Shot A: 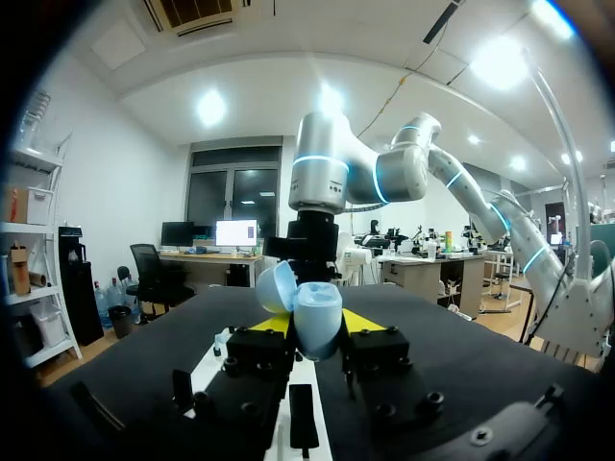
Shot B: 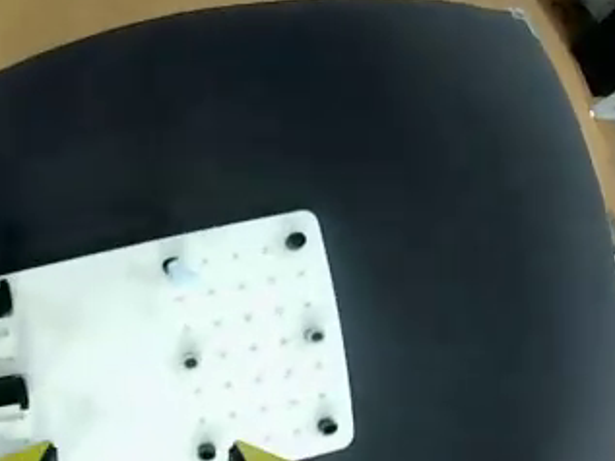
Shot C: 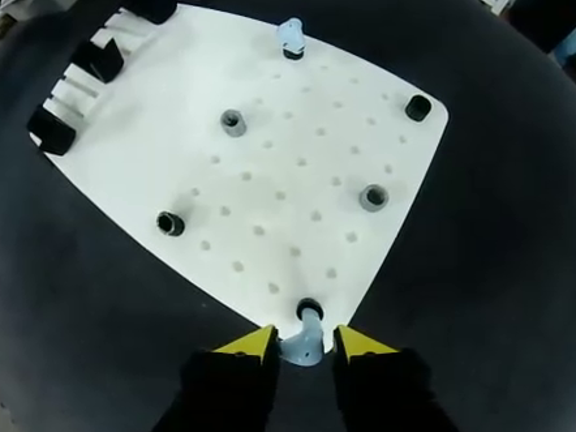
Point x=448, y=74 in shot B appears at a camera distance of 1 ft.
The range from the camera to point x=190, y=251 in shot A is 7 ft.
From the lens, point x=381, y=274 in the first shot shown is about 6 ft away.
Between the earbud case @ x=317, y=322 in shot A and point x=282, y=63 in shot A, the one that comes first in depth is the earbud case @ x=317, y=322 in shot A.
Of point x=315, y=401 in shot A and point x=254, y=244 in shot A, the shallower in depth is point x=315, y=401 in shot A.
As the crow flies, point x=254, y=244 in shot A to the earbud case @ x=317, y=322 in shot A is 8 ft.
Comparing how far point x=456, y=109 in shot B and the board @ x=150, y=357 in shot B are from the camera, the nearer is the board @ x=150, y=357 in shot B.
